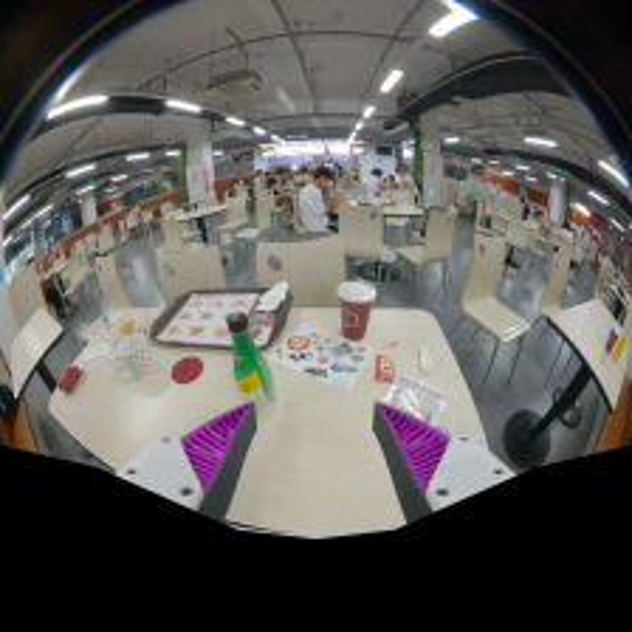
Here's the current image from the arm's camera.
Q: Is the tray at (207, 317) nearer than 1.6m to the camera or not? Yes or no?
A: Yes
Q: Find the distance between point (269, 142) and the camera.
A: 6.44m
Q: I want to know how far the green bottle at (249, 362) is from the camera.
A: 0.35m
